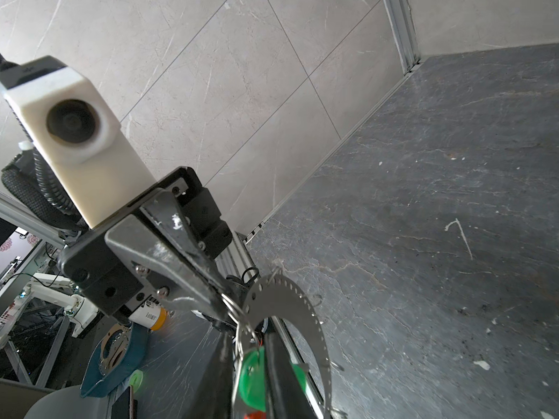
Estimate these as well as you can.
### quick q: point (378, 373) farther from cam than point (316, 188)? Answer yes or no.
no

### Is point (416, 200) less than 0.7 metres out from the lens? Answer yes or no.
yes

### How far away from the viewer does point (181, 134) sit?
0.581 metres

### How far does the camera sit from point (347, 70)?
0.710 metres

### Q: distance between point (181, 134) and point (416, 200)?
0.544 metres

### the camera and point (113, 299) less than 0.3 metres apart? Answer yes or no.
yes

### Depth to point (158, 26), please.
0.479 metres

